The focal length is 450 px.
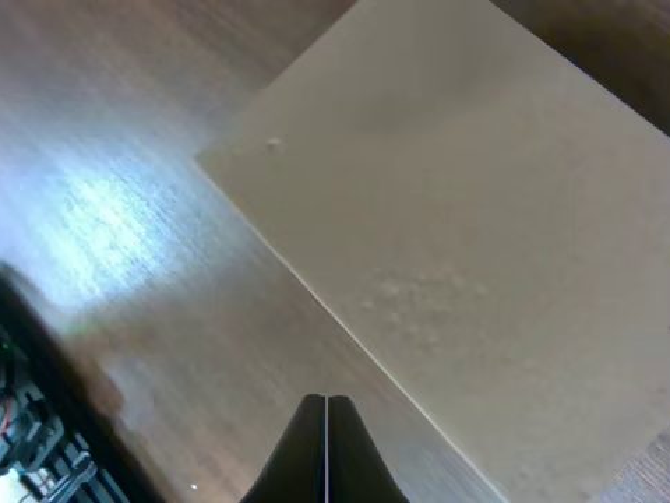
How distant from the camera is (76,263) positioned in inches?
15.89

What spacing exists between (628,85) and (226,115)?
26.5 centimetres

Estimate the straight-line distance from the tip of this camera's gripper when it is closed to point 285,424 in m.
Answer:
0.260

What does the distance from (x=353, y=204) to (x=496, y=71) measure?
3.14 inches

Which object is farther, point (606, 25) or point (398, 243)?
point (606, 25)

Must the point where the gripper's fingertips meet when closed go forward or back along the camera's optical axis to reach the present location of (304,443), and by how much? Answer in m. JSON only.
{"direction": "back", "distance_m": 0.025}

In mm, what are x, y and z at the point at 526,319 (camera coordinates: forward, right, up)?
(181, 76, -27)

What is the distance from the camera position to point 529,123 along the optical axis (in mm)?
180

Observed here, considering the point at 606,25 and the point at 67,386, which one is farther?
the point at 67,386

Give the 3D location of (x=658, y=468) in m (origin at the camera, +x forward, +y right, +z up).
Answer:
(0.255, 0.181, -0.122)

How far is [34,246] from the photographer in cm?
42.2

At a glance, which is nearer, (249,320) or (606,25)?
(606,25)

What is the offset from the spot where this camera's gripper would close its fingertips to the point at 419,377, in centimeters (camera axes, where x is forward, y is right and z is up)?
(10.1, 3.8, -2.0)

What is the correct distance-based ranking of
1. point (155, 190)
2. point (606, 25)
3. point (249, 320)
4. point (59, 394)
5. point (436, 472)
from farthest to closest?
point (59, 394), point (155, 190), point (249, 320), point (436, 472), point (606, 25)

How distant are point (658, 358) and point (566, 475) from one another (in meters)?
0.057

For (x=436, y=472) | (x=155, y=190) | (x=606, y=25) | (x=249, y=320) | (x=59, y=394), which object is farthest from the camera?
(x=59, y=394)

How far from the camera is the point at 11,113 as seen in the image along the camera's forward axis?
0.429 m

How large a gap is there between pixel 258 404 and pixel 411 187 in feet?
0.734

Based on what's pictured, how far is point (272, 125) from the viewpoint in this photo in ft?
0.715

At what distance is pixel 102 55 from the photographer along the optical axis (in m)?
0.387

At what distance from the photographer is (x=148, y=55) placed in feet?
1.214

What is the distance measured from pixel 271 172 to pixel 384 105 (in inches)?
2.42

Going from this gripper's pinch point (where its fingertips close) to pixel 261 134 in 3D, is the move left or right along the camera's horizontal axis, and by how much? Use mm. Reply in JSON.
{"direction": "left", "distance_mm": 34}

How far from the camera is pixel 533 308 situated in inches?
7.09

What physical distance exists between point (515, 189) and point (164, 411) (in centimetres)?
32.8

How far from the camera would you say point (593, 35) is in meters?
0.260

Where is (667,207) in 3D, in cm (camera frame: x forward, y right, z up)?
(16.4, 12.1, 1.6)
